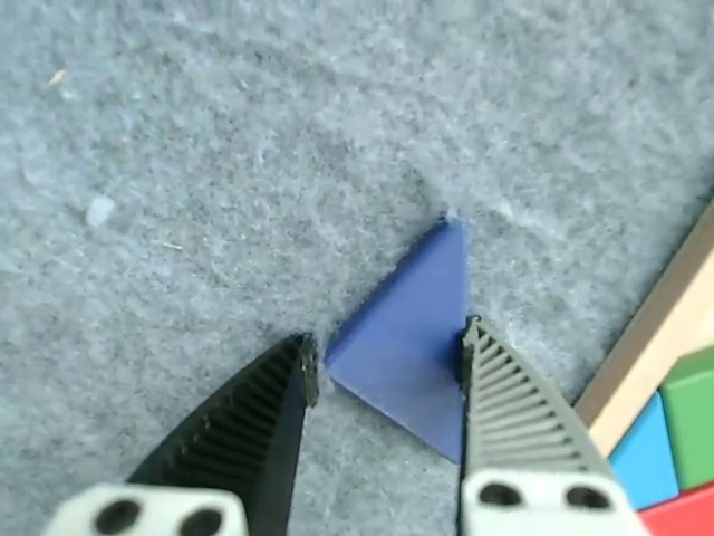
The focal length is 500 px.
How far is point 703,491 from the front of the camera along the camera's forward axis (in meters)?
0.135

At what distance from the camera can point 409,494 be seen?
139 mm

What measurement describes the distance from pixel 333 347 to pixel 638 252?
0.076 m

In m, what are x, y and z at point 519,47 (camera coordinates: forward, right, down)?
(0.103, 0.033, -0.045)

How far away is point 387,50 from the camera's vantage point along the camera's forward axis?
0.101 metres

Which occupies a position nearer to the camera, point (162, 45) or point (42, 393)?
point (162, 45)

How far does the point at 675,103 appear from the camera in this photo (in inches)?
4.32

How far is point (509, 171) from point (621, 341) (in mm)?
53

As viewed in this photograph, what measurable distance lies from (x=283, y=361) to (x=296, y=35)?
68mm

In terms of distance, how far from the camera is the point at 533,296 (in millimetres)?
122

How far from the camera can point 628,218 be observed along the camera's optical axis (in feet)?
0.385

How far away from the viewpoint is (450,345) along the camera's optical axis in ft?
0.381

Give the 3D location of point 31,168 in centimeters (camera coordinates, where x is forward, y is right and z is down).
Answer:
(10.3, -6.6, -2.0)

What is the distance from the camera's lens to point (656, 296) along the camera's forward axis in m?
0.122

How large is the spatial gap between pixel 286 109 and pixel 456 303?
0.055 meters

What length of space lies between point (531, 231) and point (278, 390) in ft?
0.219

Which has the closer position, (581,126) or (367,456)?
(581,126)

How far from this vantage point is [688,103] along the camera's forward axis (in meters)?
0.110

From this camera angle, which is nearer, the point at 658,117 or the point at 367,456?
the point at 658,117

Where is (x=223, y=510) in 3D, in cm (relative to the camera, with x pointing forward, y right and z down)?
(7.2, -1.9, 3.4)

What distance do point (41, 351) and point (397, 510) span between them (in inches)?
3.92
